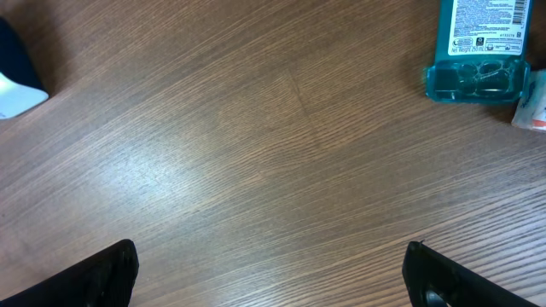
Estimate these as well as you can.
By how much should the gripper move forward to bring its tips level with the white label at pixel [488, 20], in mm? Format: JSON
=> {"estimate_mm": 187}
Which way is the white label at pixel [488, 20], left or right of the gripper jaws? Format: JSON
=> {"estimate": "right"}
